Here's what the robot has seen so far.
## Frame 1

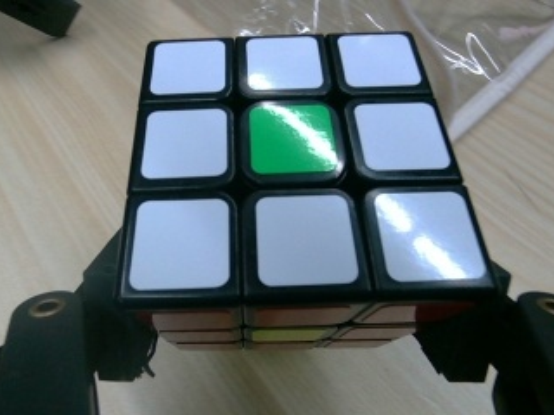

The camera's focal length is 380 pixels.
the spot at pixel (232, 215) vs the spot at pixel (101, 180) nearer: the spot at pixel (232, 215)
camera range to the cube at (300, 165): 5.8 cm
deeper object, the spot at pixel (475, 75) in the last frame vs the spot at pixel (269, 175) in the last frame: the spot at pixel (475, 75) in the last frame
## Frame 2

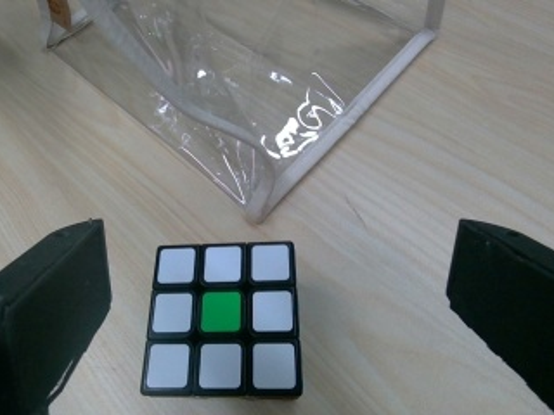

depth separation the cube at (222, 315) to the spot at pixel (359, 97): 12.1 cm
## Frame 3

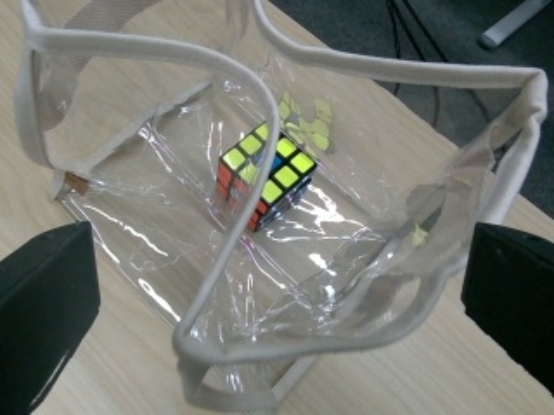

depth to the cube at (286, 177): 29.1 cm
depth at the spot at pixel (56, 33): 13.6 cm
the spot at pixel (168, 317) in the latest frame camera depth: 28.7 cm
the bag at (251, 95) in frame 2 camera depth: 26.4 cm
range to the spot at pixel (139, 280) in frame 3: 29.3 cm
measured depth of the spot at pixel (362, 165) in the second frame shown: 23.4 cm
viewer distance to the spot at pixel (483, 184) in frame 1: 18.4 cm
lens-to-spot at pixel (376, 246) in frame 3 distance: 34.1 cm
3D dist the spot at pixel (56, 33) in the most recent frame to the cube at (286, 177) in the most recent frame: 18.5 cm
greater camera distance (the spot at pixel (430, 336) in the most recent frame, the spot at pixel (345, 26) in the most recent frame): the spot at pixel (345, 26) in the most recent frame
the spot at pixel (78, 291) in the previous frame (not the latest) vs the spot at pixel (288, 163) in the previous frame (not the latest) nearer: the spot at pixel (78, 291) in the previous frame (not the latest)
